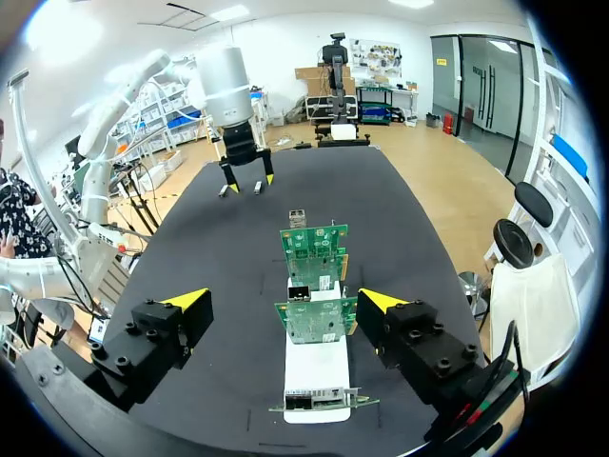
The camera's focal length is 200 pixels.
Give a pixel on any green circuit boards, and its distance along the optical axis in meters. (314, 244), 0.2 metres
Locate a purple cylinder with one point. There isn't a purple cylinder in this view.
